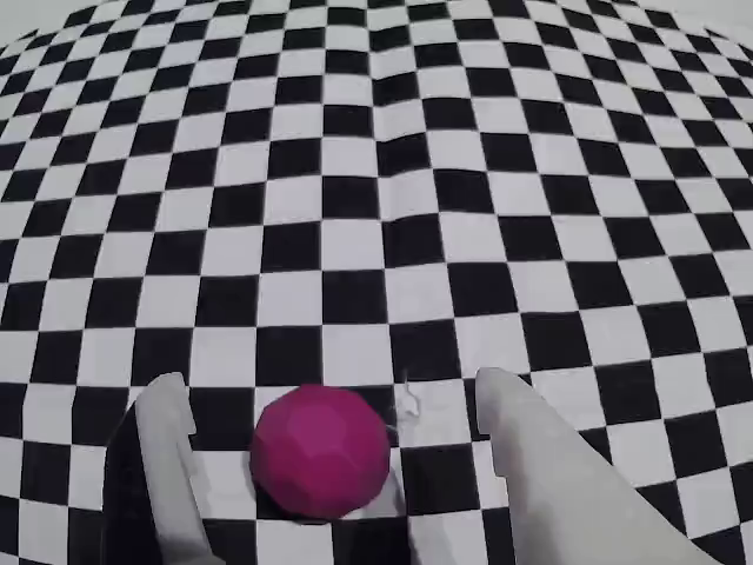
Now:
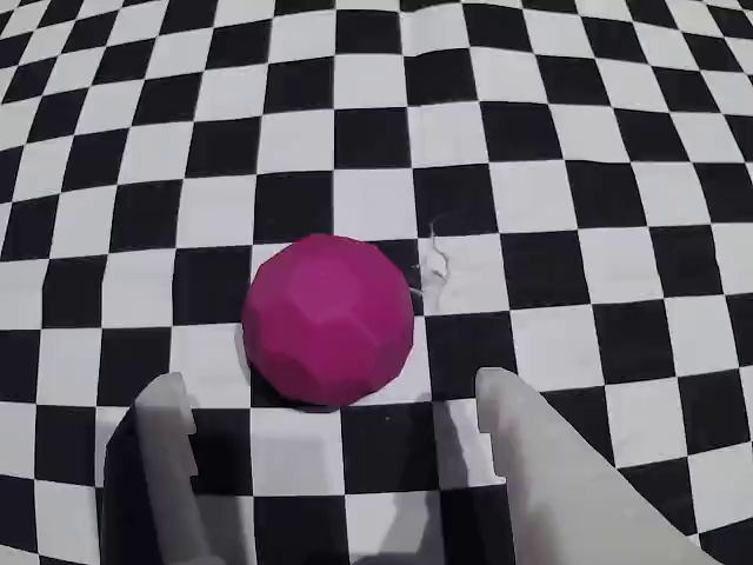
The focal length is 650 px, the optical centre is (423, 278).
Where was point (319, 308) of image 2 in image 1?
[314, 443]
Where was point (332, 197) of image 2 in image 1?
[321, 348]
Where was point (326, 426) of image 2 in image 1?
[319, 536]
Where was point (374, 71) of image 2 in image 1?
[356, 236]
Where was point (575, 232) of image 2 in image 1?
[528, 375]
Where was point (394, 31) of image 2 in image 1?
[373, 196]
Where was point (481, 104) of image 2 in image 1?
[448, 265]
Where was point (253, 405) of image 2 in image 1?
[258, 517]
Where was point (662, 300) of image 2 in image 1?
[605, 428]
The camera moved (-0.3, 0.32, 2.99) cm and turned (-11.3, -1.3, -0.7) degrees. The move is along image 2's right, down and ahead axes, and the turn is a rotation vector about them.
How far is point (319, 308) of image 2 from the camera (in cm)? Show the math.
Same point in image 1: (314, 443)
Lens distortion: too large to triangulate
Depth by eye ~ 11.3 cm
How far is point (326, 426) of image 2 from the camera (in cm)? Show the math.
Same point in image 1: (319, 536)
Lens distortion: too large to triangulate
Depth by eye ~ 13.6 cm
